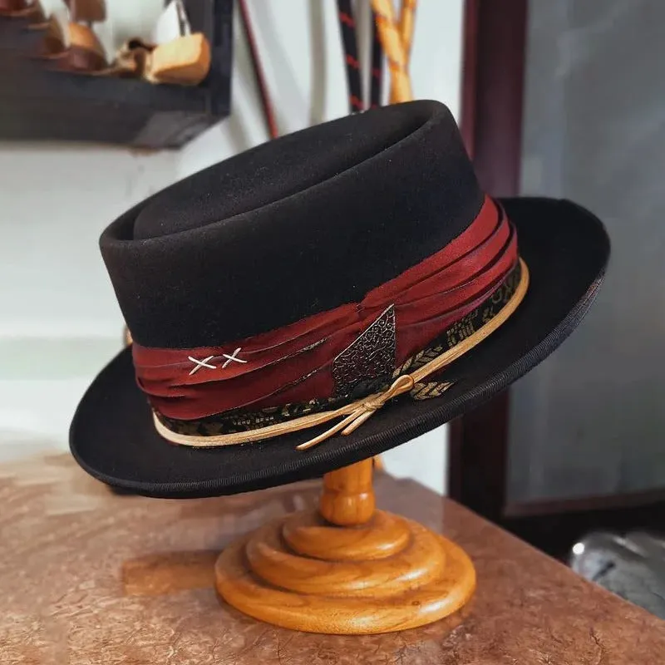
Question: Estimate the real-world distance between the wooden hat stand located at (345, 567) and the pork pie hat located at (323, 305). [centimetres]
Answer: 15

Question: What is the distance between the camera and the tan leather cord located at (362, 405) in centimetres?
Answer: 53

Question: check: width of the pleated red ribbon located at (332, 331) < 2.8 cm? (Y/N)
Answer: N

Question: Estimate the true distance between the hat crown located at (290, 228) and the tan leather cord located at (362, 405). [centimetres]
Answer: 10

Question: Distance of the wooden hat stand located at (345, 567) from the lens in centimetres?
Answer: 59

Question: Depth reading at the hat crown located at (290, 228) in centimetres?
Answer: 51

